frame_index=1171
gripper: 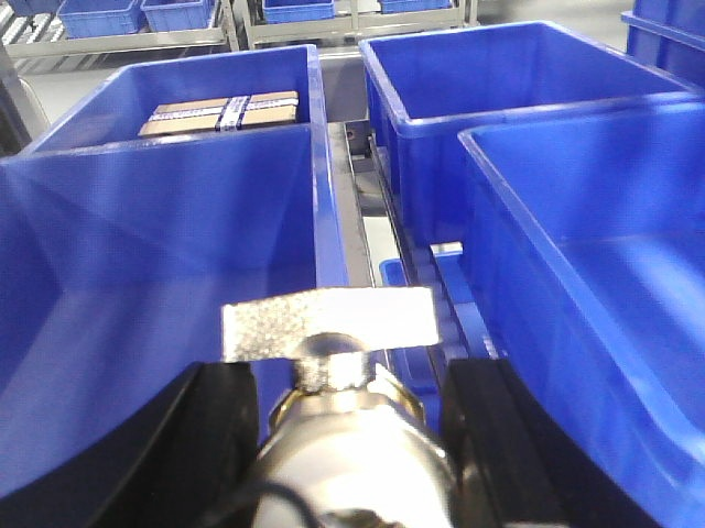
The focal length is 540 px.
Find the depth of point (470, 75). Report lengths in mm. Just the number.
1038
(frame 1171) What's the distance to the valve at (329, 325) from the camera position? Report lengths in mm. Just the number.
105
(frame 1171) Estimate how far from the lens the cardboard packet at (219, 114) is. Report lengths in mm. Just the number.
891
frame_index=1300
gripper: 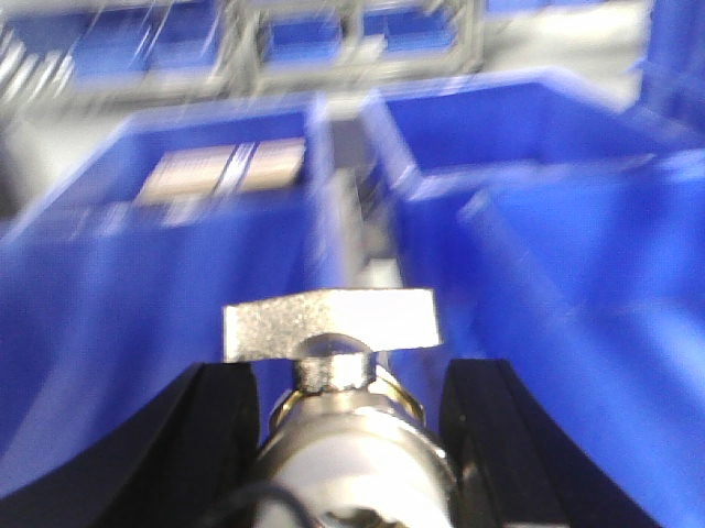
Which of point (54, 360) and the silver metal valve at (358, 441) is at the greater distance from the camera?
point (54, 360)
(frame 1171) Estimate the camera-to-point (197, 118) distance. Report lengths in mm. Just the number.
887
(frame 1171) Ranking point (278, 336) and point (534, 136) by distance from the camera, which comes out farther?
point (534, 136)
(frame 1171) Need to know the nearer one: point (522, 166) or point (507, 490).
point (507, 490)
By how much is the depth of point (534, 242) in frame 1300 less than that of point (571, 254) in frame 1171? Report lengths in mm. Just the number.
87
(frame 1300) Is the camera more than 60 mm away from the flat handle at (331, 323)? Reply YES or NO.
YES
